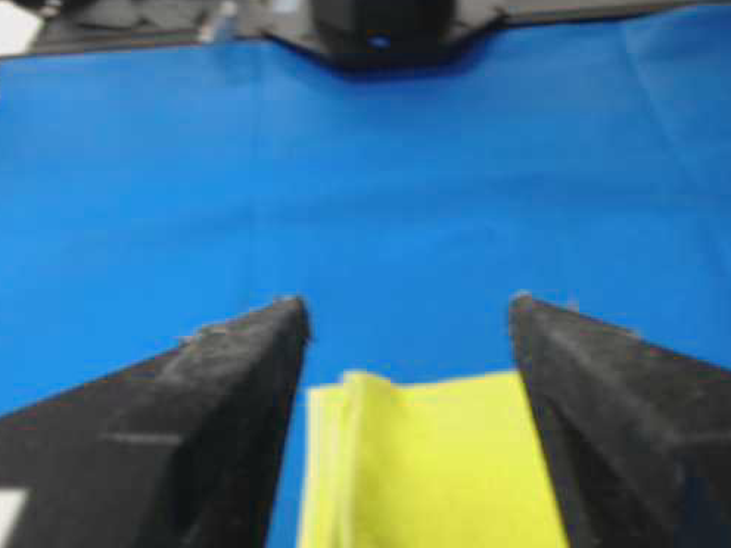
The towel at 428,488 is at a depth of 0.447 meters.
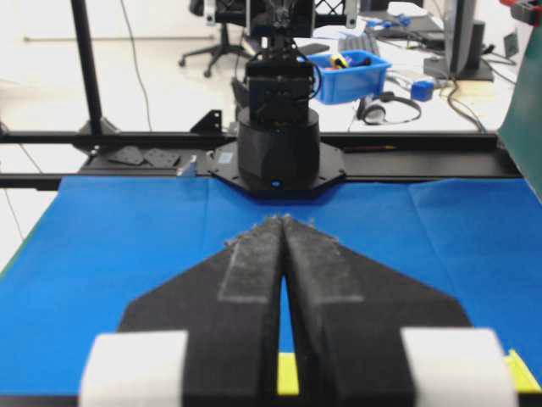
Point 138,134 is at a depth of 1.046 meters.
